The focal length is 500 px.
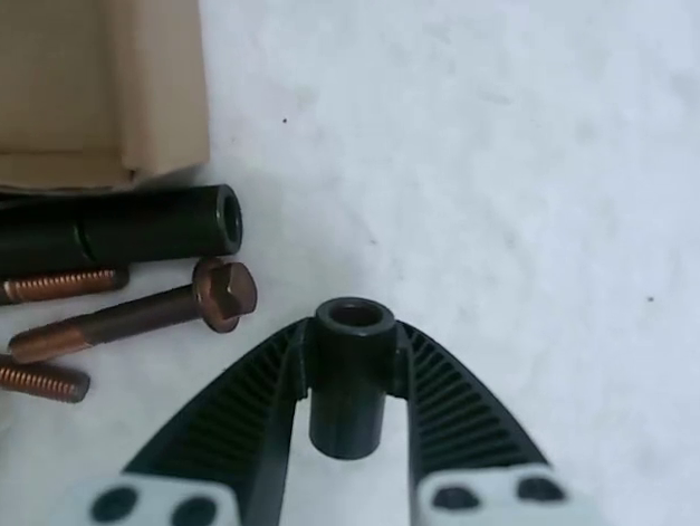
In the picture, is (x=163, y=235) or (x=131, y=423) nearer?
(x=163, y=235)

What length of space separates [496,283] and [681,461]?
0.08m

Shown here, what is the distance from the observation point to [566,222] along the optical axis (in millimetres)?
129

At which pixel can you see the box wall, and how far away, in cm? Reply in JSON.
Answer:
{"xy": [161, 85], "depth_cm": 10.3}

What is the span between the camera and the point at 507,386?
144mm

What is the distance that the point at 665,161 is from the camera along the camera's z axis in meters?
0.12

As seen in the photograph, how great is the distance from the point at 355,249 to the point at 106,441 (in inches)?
3.98

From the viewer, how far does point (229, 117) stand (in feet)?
0.42

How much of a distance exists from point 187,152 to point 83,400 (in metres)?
0.09

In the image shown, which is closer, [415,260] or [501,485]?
[501,485]

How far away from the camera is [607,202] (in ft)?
0.42

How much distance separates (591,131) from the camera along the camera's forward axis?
0.402 feet

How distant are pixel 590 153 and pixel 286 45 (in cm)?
7.9

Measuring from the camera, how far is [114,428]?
0.520ft

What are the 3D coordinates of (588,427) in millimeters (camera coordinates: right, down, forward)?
(70, 48, 146)

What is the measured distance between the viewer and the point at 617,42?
0.382 feet

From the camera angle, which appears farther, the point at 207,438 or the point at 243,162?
the point at 243,162

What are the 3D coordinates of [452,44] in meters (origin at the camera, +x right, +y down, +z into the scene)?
(0.024, -0.052, 0.119)
